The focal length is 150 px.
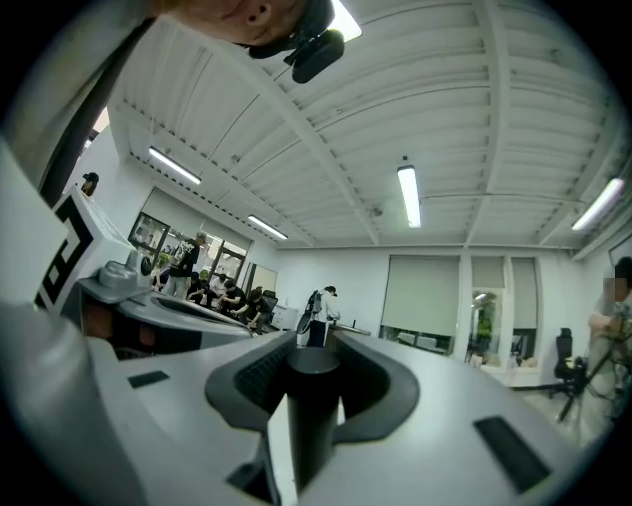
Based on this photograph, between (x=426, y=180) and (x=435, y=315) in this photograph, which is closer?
(x=426, y=180)

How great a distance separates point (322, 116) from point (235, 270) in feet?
15.14

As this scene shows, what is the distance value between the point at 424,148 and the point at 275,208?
117.50 inches

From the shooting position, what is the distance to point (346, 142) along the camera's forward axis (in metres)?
1.55

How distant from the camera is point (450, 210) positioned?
6.387ft

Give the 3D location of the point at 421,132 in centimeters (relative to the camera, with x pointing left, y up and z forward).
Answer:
(-108.9, 125.6, 113.7)

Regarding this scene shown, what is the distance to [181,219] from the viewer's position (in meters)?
3.34

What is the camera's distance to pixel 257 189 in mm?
2826

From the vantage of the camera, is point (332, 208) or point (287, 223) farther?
point (287, 223)

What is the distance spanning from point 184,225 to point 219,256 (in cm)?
136.8

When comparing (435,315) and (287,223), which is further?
(287,223)

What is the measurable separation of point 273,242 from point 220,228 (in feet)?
5.97

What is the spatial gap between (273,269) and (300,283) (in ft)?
4.22

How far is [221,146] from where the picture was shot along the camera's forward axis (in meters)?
1.87

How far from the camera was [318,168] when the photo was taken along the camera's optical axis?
2037mm

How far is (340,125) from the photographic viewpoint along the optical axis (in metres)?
1.36

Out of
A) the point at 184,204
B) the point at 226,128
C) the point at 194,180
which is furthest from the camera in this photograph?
the point at 184,204

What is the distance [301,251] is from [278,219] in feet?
5.23

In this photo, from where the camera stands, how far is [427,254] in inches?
112.76

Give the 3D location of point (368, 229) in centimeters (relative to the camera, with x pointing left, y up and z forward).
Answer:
(-102.9, 46.3, 286.0)

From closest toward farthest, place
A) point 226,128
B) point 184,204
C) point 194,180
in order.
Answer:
point 226,128 < point 194,180 < point 184,204

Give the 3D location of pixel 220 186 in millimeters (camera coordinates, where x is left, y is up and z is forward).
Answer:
(2145, 1508, 2927)

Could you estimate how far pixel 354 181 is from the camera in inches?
82.82
